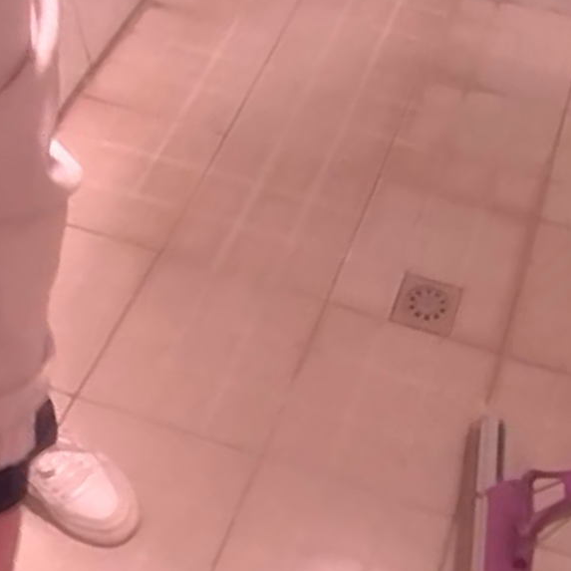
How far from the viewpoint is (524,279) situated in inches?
53.35

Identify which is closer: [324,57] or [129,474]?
[129,474]

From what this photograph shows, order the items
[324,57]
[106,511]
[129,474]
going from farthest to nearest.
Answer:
1. [324,57]
2. [129,474]
3. [106,511]

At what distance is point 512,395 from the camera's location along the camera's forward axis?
3.971 ft

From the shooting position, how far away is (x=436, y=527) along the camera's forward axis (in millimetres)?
1100

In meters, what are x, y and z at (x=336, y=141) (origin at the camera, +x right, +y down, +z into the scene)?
(0.102, -0.268, 1.577)

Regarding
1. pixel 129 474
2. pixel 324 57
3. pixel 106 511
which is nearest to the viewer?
pixel 106 511

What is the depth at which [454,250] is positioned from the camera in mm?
1402

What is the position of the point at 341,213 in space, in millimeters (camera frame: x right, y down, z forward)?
(104, -123, 1469)

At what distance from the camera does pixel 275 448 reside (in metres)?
1.20

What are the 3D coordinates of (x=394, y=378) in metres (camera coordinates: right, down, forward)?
(0.174, 0.150, 1.250)

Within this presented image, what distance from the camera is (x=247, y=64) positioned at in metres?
1.74

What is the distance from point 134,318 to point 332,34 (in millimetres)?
787

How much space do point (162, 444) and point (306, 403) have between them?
0.23 metres

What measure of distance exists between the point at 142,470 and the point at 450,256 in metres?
0.64

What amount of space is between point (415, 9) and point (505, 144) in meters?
0.46

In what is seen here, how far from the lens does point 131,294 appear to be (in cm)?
141.5

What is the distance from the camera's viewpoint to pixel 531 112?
150.4 centimetres

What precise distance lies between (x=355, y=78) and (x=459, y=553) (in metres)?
1.01

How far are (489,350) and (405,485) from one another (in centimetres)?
27.2

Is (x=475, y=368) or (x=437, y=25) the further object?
(x=437, y=25)

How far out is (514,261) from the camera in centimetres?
138.0

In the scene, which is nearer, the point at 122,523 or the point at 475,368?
the point at 122,523
